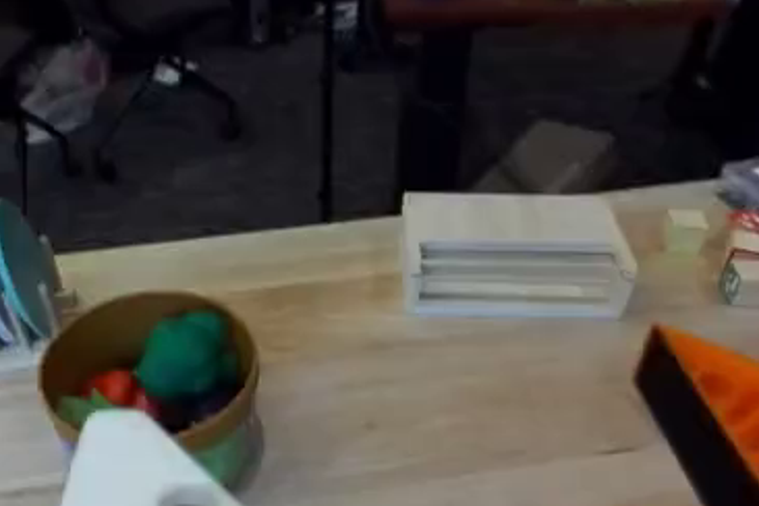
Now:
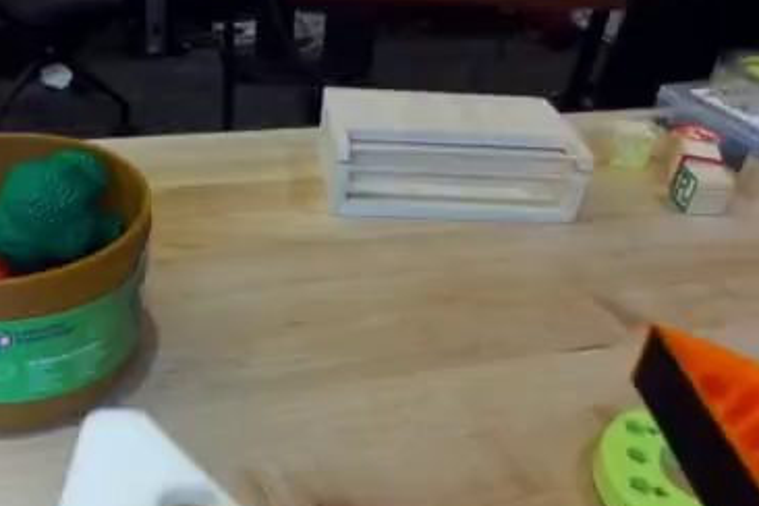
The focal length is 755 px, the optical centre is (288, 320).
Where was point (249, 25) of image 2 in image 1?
[350, 7]
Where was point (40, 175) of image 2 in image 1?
[179, 337]
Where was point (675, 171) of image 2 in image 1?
[724, 263]
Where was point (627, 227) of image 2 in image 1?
[672, 321]
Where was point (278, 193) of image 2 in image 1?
[363, 291]
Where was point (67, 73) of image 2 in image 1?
[177, 70]
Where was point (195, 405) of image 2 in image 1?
[292, 501]
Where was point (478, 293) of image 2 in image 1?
[526, 395]
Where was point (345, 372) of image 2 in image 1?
[409, 472]
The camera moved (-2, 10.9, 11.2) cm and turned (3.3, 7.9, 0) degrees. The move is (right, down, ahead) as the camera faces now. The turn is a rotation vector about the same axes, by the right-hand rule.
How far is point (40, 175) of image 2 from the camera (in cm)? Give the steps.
In image 1: (179, 337)
Lens distortion: small
Corrected for the turn = (179, 337) rotated by (-3.3, -7.9, 0) degrees = (69, 382)
Disparity in y = 382 - 175 = 207 px
Pixels from centre = 382 - 320 = 62 px
Depth = (focal length * move down - pixels from centre * move ahead) / disparity = (755 * 10.9 - 62 * 11.2) / 207 = (8229.5 - 694.4) / 207 = 7535.1 / 207 = 36.4 cm
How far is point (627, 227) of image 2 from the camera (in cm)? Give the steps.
In image 1: (672, 321)
Lens distortion: small
Corrected for the turn = (672, 321) rotated by (-3.3, -7.9, 0) degrees = (549, 363)
Disparity in y = 363 - 227 = 136 px
Pixels from centre = 363 - 320 = 43 px
Depth = (focal length * move down - pixels from centre * move ahead) / disparity = (755 * 10.9 - 43 * 11.2) / 136 = (8229.5 - 481.6) / 136 = 7747.9 / 136 = 57.0 cm
